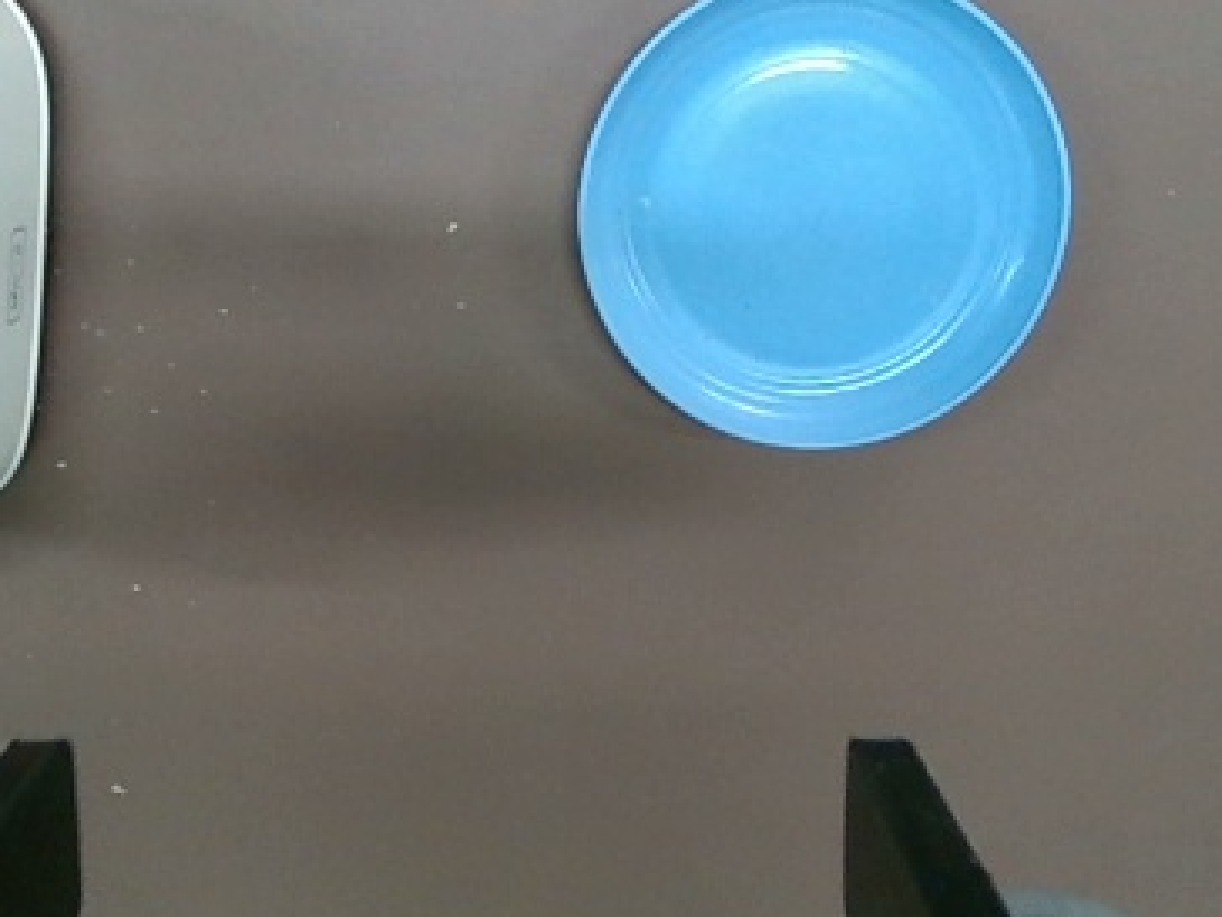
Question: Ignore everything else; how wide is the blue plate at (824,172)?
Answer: To fit around the blue plate at (824,172), the fingers should spread 197 mm.

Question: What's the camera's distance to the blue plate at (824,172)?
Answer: Relative to the camera, the blue plate at (824,172) sits at a depth of 538 mm.

